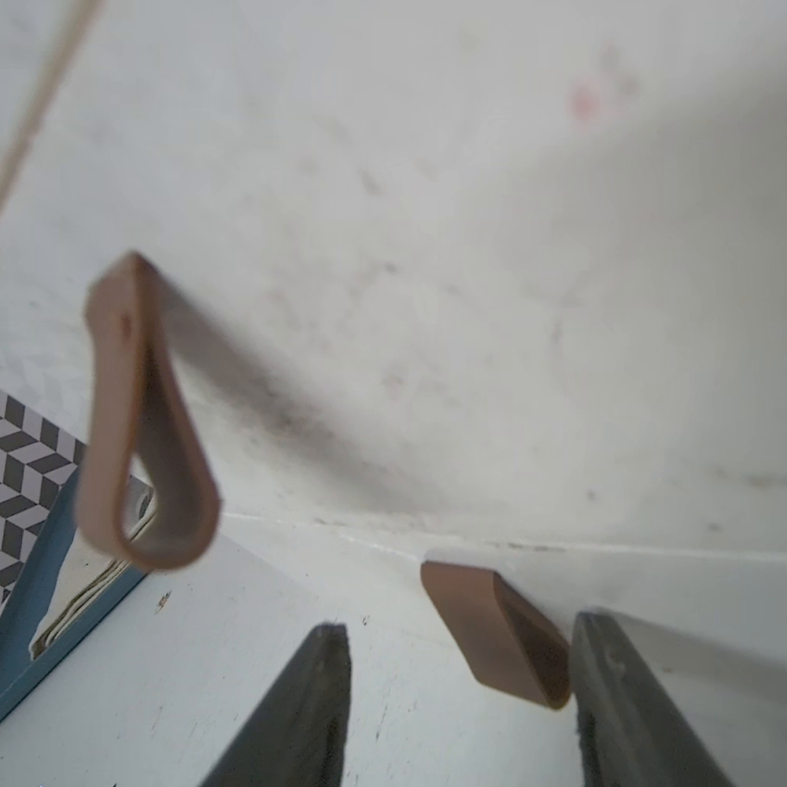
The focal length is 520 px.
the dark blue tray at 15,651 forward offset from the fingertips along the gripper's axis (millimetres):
171
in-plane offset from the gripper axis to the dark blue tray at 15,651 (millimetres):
289 to the left; 259 down
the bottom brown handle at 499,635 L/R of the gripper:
right
